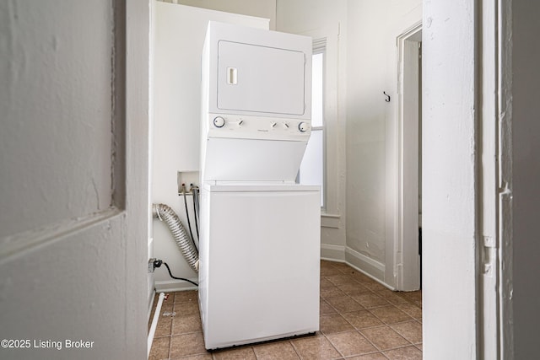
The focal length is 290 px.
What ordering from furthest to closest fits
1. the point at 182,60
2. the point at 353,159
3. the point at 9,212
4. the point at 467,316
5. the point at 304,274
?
1. the point at 353,159
2. the point at 182,60
3. the point at 304,274
4. the point at 467,316
5. the point at 9,212

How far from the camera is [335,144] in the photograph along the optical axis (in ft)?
10.6

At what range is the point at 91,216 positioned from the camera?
1.07 feet

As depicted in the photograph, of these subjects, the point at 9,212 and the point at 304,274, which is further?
the point at 304,274

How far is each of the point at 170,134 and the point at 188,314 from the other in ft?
4.52

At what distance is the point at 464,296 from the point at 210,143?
4.81 feet

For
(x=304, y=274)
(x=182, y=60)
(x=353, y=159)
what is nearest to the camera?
(x=304, y=274)

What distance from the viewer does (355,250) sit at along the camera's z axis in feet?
9.71

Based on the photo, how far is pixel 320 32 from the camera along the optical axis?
3.23 metres

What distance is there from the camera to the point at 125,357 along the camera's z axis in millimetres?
403

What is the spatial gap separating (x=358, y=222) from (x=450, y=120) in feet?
7.89

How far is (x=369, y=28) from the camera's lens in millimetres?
2684

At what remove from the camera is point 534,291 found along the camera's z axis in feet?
1.91

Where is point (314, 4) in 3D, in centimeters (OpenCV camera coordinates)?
(50, -198, 325)

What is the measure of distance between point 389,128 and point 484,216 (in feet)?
6.66

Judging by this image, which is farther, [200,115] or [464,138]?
[200,115]

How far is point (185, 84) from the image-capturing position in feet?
7.89

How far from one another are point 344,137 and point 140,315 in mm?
2977

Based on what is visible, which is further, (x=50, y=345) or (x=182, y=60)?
(x=182, y=60)

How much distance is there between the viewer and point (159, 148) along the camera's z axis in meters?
2.33

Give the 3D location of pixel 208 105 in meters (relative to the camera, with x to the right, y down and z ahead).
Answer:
(-0.36, -0.43, 1.68)

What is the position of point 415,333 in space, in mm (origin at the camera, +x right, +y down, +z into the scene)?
(877, 925, 1737)

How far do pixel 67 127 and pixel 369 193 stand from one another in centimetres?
272
